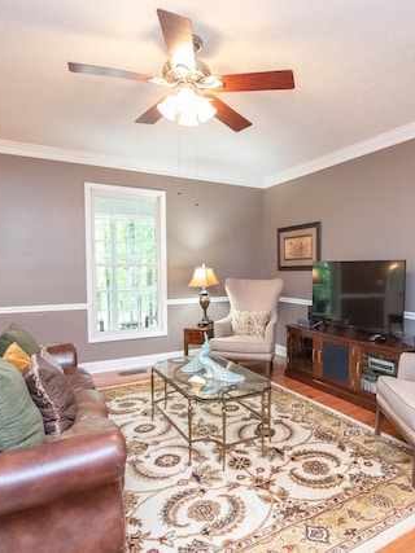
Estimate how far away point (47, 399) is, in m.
1.697
